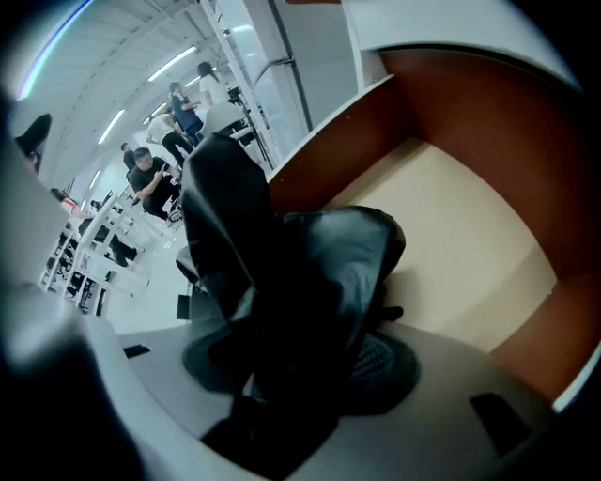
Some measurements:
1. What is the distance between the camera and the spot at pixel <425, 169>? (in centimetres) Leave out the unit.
13.7
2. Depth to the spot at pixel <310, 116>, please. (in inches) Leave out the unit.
11.3
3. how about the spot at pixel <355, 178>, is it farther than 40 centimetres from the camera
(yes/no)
No.
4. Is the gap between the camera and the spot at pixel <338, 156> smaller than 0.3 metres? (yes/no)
Yes.
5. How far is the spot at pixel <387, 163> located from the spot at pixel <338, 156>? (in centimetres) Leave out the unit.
7.5
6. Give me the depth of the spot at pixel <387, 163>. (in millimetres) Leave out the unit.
171
